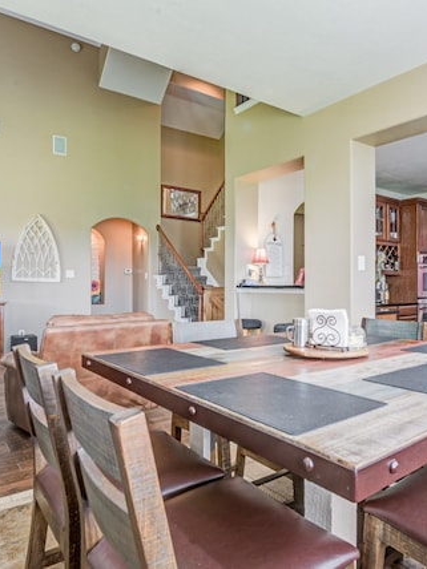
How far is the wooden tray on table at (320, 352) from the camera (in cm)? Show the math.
Edge pixels: (285, 351), (368, 354)
Physical span ≈ 34.7 cm
Span in pixels = √((368 - 285)² + (354 - 351)²) = 83 px
Focal length ≈ 420 px
Depth = focal length × physical span / span in pixels = 420 × 34.7 / 83 = 175.6 cm
